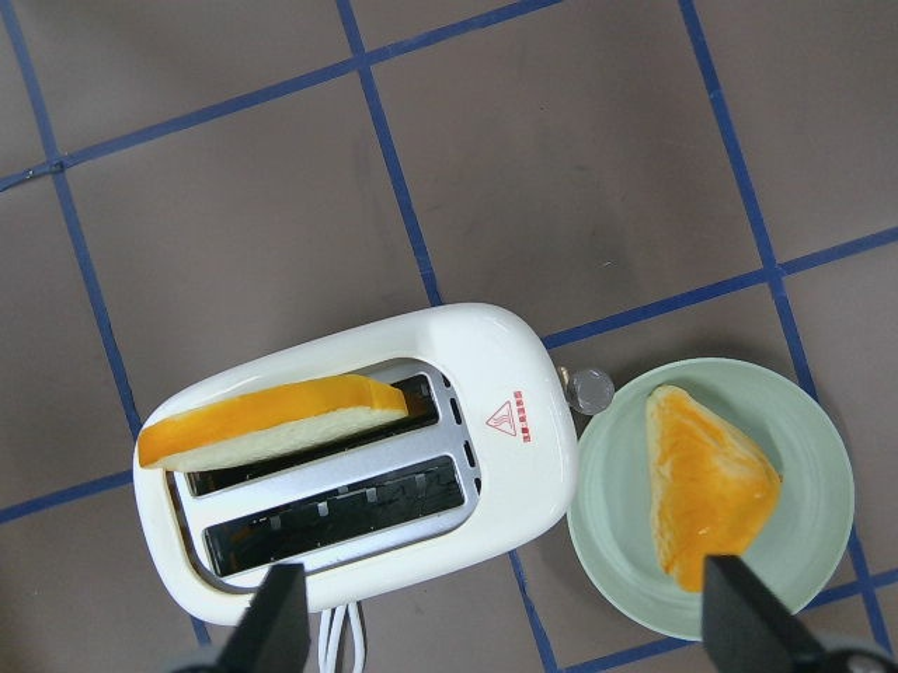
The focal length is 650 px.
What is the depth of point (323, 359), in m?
0.321
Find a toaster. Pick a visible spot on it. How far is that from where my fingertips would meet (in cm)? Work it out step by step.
Where the fingertips would meet: at (501, 576), depth ≈ 16.0 cm
Toaster: at (410, 501), depth ≈ 33.3 cm
Ahead = object depth − fingertip depth = 33.3 − 16.0 = 17.3 cm
Right of the fingertips ≈ -3.5 cm
Down from the fingertips ≈ 2.7 cm
Straight-line distance = √(ahead² + right² + down²) = √(17.3² + (-3.5)² + 2.7²) = 17.9 cm
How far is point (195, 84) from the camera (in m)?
0.485
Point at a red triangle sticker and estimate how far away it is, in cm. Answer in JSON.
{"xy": [503, 421], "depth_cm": 31.4}
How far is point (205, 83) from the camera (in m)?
0.485
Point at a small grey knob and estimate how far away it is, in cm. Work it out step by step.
Position in the image: (587, 386)
Edge pixels: (586, 369), (586, 414)
Size in pixels = 414 − 369 = 45 px
True size ≈ 2.3 cm
Depth = focal length × true size ÷ size in pixels = 650 × 2.3 ÷ 45 = 33.2 cm
